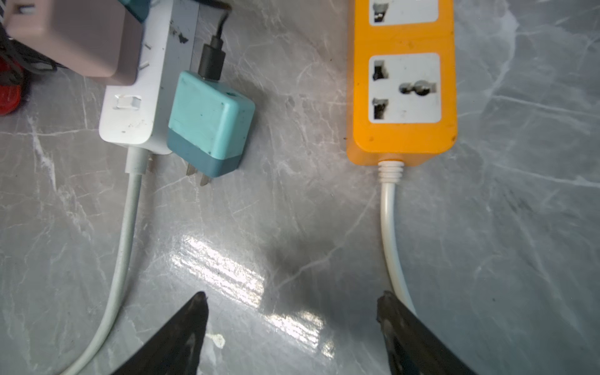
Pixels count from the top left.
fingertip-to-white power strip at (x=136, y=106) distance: 0.145m
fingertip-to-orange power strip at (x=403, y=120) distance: 0.097m
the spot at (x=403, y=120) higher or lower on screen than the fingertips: higher
